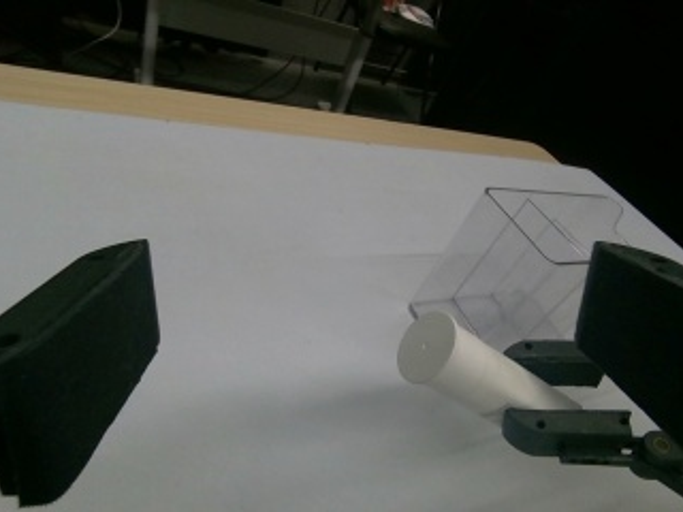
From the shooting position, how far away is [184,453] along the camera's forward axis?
0.204m

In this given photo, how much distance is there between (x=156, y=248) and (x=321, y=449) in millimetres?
154

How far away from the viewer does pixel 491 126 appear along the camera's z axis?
140.1cm

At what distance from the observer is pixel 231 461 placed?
20.8cm

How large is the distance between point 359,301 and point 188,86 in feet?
5.605

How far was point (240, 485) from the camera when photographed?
20.2 cm

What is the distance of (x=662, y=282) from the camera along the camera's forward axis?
0.079 metres

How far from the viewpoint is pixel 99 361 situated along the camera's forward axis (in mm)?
74

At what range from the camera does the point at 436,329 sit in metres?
0.159

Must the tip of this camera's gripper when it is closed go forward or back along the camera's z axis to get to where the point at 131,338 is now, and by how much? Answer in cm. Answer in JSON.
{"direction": "back", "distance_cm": 2.8}

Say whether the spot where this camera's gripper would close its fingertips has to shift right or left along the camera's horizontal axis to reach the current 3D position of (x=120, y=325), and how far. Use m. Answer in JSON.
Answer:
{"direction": "left", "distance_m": 0.047}

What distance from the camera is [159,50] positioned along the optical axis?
187.2cm

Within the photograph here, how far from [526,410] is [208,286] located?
0.610 feet

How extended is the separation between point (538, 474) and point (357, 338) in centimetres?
12.8

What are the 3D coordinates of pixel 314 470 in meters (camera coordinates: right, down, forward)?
(-0.013, 0.102, 0.219)

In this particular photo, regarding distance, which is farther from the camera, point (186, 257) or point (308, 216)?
point (308, 216)

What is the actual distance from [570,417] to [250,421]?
0.142 metres

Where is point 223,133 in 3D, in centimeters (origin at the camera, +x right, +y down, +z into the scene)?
(-10.3, -10.7, 40.3)

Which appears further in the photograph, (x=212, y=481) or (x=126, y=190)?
(x=126, y=190)

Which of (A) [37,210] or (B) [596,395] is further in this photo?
(B) [596,395]

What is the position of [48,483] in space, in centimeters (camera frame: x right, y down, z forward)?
(-4.1, 3.2, 6.4)

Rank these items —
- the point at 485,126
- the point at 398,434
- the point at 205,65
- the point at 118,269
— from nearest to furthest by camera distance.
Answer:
the point at 118,269 < the point at 398,434 < the point at 485,126 < the point at 205,65

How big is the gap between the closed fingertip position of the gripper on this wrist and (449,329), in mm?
56

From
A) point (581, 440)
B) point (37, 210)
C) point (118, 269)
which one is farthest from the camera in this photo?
point (37, 210)

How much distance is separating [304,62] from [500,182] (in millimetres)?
1978

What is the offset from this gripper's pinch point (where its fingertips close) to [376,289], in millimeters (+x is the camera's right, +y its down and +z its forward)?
(16, 21, 216)

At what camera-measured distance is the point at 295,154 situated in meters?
0.420
